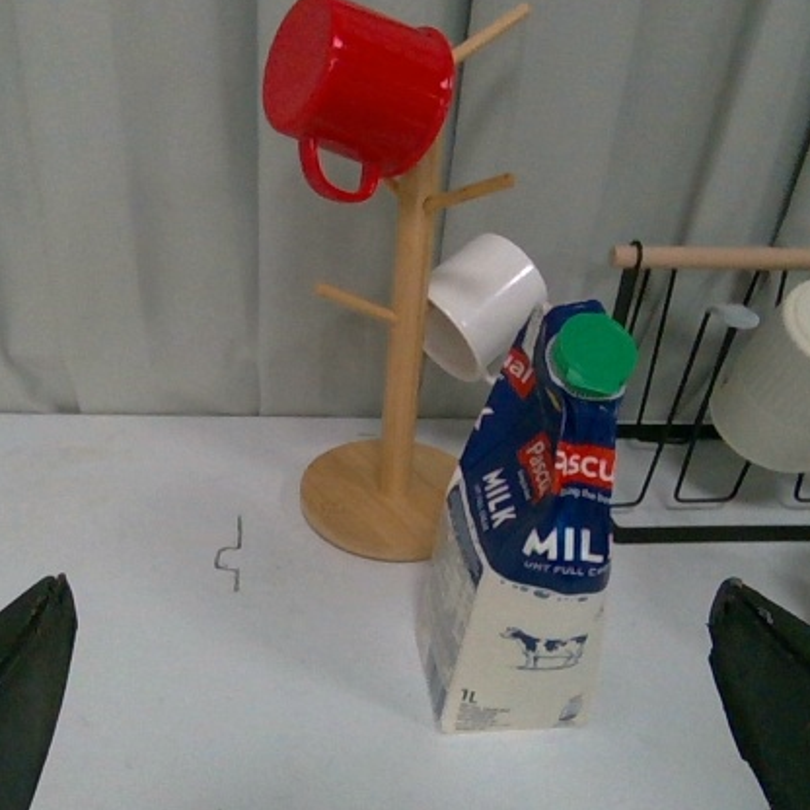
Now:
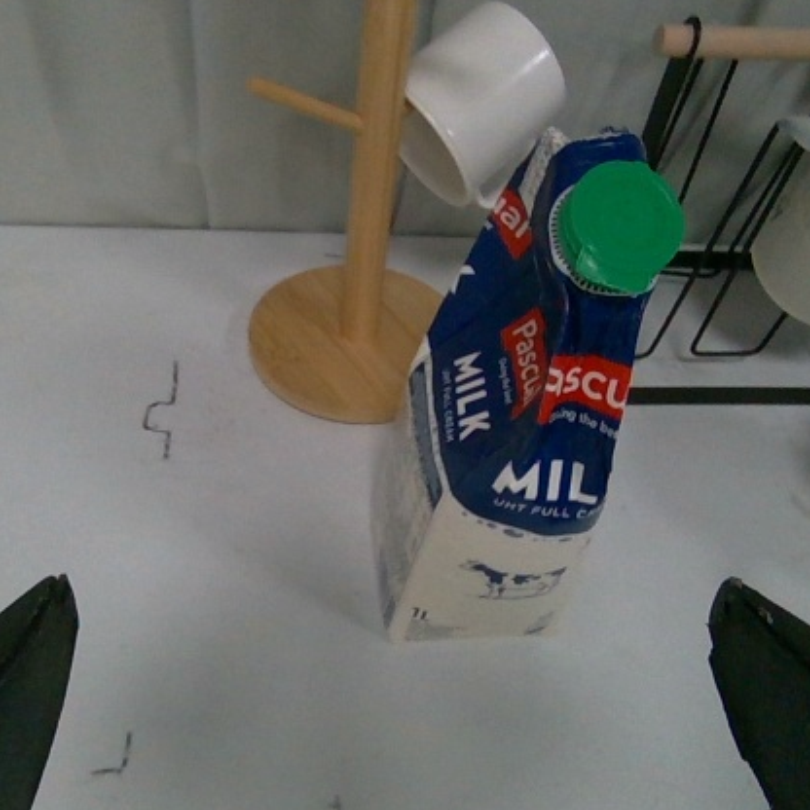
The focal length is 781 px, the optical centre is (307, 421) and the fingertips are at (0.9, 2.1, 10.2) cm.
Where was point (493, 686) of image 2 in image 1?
[536, 767]
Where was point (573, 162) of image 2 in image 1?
[558, 318]
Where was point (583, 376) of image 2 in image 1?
[581, 461]
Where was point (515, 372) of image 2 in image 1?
[531, 477]
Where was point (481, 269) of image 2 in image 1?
[498, 408]
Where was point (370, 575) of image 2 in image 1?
[420, 680]
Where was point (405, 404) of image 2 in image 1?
[443, 527]
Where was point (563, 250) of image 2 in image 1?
[557, 369]
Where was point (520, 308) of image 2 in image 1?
[530, 433]
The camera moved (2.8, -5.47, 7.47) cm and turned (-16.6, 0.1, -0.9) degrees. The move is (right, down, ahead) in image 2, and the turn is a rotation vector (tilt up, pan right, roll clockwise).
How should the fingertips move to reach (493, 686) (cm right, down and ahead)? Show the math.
Same point in image 1: (536, 767)
Lens distortion: small
With the camera's turn undone = (536, 767) rotated by (16.6, -0.1, 0.9) degrees = (513, 524)
Disparity in y = 524 - 686 = -162 px
Pixels from centre = 524 - 421 = 103 px
Depth = (focal length · move down - pixels from centre · move ahead) / disparity = (781 · (-5.47) - 103 · 7.47) / (-162) = (-4272.07 - 769.41) / (-162) = -5041.48 / (-162) = 31.1 cm
Right of the camera = (x - centre x) · depth / focal length = (493 - 307) · 31.1 / 781 = 7.4 cm
Down from the camera = (y - centre y) · depth / focal length = (686 - 421) · 31.1 / 781 = 10.6 cm
From the fingertips = (right, down, depth) - fingertips = (7.4, 10.6, 31.1) - (0.9, 2.1, 10.2) = (6.5, 8.5, 20.9) cm
Between the fingers? no
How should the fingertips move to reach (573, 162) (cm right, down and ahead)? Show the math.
Same point in image 1: (558, 318)
Lens distortion: small
With the camera's turn undone = (558, 318) rotated by (16.6, -0.1, 0.9) degrees = (581, 76)
Disparity in y = 76 - 162 = -86 px
Pixels from centre = 76 - 421 = -345 px
Depth = (focal length · move down - pixels from centre · move ahead) / disparity = (781 · (-5.47) - (-345) · 7.47) / (-86) = (-4272.07 - (-2577.15)) / (-86) = -1694.92 / (-86) = 19.7 cm
Right of the camera = (x - centre x) · depth / focal length = (573 - 307) · 19.7 / 781 = 6.7 cm
Down from the camera = (y - centre y) · depth / focal length = (162 - 421) · 19.7 / 781 = -6.5 cm
From the fingertips = (right, down, depth) - fingertips = (6.7, -6.5, 19.7) - (0.9, 2.1, 10.2) = (5.8, -8.6, 9.5) cm
Between the fingers? no
